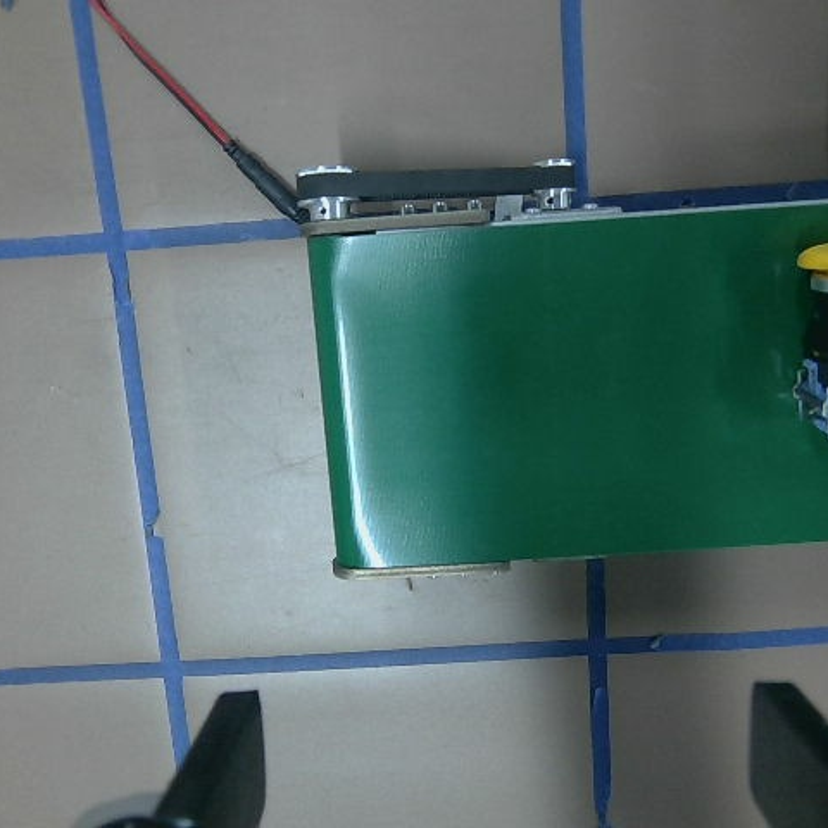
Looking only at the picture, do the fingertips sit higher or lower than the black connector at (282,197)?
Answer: Lower.
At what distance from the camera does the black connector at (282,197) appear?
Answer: 39.9 cm.
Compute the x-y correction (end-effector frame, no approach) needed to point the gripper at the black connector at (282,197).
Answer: 9.2 cm to the left and 13.9 cm up.
